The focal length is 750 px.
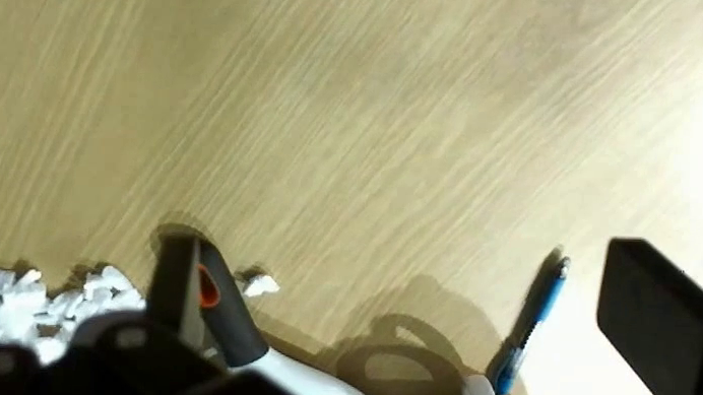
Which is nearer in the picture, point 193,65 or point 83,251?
point 193,65

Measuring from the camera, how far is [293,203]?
0.533 meters

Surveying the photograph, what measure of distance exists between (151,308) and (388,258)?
44.2 centimetres

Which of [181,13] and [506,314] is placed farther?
[506,314]

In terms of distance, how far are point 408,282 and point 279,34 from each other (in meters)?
0.215

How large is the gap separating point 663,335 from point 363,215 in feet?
1.317

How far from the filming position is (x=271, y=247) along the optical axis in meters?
0.550

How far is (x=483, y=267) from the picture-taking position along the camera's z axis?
56.9cm

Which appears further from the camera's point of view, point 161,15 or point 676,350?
point 161,15

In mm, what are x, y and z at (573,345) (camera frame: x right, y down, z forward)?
(170, 115, 610)

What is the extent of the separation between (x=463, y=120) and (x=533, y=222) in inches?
3.86

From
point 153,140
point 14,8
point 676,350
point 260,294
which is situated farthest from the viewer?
point 260,294

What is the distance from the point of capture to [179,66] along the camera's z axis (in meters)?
0.479

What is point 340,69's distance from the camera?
0.487 metres

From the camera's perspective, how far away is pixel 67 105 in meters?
0.487

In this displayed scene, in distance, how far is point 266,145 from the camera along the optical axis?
0.510 meters

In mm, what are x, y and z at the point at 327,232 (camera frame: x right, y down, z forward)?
(-18, 25, 546)

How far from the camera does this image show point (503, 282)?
0.577 metres

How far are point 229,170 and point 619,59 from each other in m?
0.263

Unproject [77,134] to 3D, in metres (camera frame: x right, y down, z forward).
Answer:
(-0.190, -0.044, 0.497)

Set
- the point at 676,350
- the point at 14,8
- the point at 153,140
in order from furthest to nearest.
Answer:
the point at 153,140 > the point at 14,8 > the point at 676,350

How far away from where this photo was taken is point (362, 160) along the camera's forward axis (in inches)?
20.49

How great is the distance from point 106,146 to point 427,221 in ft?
0.769
